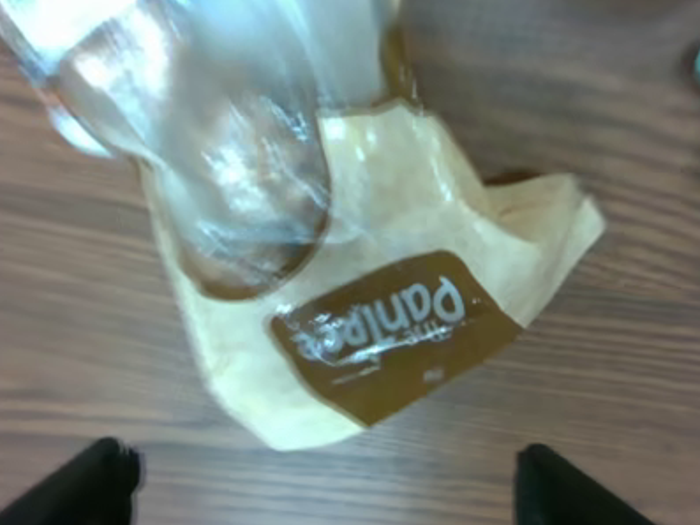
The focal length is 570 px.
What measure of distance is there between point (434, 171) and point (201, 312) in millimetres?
99

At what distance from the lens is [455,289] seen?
0.16 metres

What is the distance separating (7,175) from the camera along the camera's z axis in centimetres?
20.9

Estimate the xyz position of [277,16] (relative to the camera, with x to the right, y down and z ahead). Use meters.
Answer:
(-0.017, -0.059, 0.137)

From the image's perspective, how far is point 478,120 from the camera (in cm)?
18.8

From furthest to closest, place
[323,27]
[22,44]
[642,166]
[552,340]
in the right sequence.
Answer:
[552,340], [642,166], [22,44], [323,27]

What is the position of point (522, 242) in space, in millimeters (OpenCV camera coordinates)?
(45, -5, 151)

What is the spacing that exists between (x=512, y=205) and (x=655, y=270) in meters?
0.08

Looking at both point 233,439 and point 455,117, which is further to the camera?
point 233,439

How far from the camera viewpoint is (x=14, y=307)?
0.23 meters

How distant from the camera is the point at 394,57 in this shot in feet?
0.43

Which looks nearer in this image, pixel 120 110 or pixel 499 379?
pixel 120 110

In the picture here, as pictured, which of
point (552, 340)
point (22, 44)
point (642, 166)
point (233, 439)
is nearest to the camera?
point (22, 44)

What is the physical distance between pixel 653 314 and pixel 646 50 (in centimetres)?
9.2

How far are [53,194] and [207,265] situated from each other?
0.07 m

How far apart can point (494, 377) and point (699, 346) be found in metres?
0.07

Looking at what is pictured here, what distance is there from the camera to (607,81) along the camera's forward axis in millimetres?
181

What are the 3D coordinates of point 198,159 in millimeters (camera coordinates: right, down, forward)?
(-45, -30, 168)

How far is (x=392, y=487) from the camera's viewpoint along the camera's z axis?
0.25m

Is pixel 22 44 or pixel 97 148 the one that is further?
pixel 97 148

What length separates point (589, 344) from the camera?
0.21 meters

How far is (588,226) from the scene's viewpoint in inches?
7.14

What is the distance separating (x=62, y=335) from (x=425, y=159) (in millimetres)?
177
